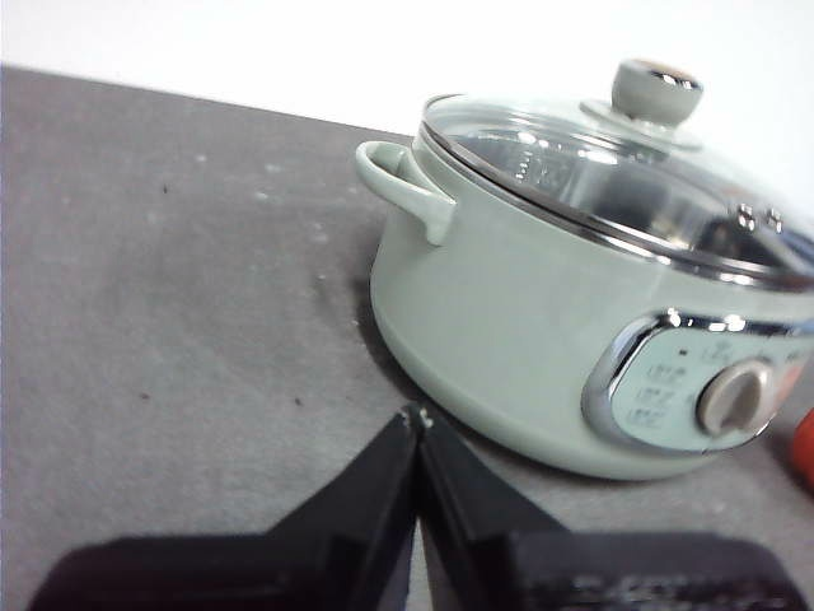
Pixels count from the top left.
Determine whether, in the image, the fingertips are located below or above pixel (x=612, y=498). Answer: above
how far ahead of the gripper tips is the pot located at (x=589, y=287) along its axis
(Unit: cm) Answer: ~11.3 cm
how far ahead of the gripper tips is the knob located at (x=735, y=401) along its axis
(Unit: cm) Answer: ~10.9 cm
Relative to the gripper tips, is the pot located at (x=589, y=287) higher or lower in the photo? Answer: higher
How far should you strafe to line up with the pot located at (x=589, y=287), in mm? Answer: 72 mm right
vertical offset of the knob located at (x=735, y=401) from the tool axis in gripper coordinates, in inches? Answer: 2.2 in down
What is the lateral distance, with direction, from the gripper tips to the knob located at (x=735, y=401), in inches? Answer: 5.5 in right
